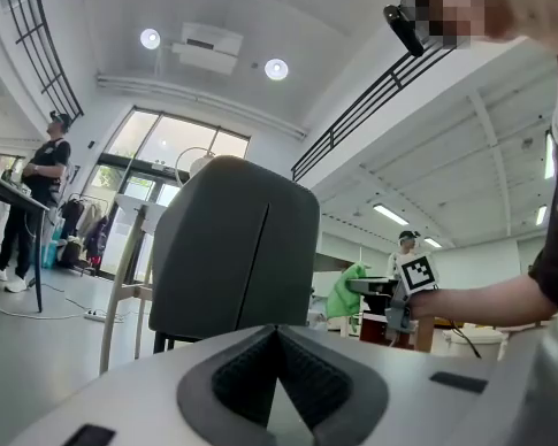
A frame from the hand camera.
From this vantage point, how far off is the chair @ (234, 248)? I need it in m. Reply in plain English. Depth: 0.36 meters.
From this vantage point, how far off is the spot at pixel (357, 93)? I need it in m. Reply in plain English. Depth: 2.97 meters.
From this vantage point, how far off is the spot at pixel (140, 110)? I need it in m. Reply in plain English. Depth: 3.71 meters.
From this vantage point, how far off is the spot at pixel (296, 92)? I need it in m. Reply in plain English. Depth: 3.95 meters.
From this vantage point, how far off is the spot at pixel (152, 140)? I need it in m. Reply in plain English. Depth: 3.67 meters.
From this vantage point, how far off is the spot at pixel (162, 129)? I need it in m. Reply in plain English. Depth: 3.88 meters.
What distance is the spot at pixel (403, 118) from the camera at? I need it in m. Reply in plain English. I'd say 1.61 meters.
